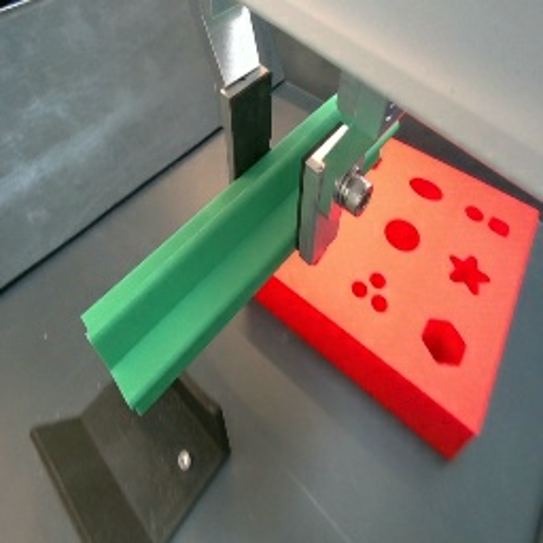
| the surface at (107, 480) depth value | 265 millimetres |
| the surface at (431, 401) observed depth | 257 millimetres |
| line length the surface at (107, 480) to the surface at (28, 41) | 396 millimetres |
